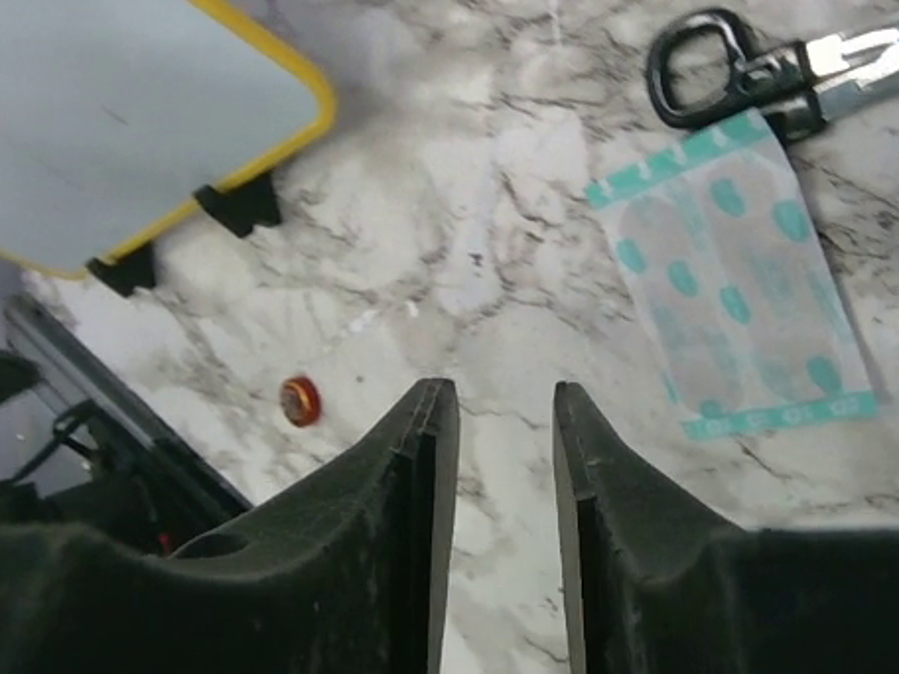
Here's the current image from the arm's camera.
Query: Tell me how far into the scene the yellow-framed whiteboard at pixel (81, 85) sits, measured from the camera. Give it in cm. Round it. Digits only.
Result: 31
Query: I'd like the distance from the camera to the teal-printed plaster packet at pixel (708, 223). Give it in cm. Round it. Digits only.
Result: 23
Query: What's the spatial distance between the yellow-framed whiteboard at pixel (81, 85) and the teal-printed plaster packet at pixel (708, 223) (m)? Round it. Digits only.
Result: 0.25
